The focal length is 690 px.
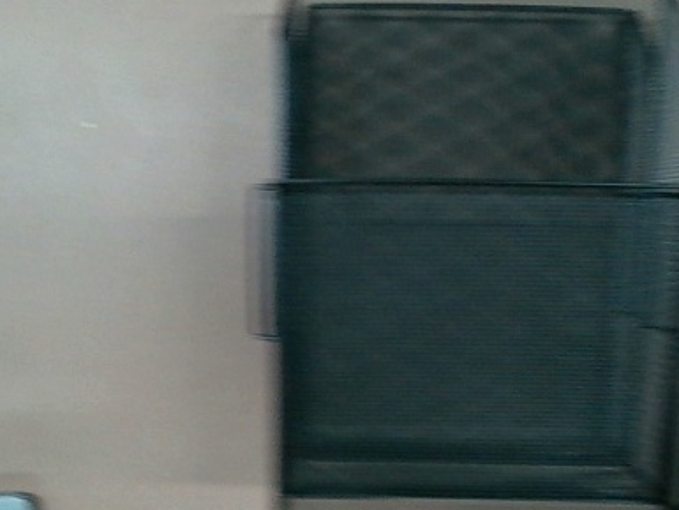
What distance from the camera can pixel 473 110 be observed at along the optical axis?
0.515 m

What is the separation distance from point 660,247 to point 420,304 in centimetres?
17.4

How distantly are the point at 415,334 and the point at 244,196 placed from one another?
169 millimetres

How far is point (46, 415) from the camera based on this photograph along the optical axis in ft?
1.808

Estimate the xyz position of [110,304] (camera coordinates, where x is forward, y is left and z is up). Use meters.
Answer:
(0.542, 0.181, -0.040)

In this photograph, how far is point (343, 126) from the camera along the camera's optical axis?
0.520 meters

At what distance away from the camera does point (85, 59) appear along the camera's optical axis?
1.739 ft

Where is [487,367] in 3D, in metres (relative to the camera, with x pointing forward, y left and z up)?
(0.521, -0.115, -0.088)

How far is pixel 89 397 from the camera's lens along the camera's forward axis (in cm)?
54.8

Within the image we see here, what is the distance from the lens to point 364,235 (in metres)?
0.521

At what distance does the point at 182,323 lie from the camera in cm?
54.1

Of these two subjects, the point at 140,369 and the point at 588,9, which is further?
the point at 140,369

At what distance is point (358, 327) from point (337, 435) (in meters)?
0.087

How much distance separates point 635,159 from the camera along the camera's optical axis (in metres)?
0.507

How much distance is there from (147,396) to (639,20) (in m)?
0.471
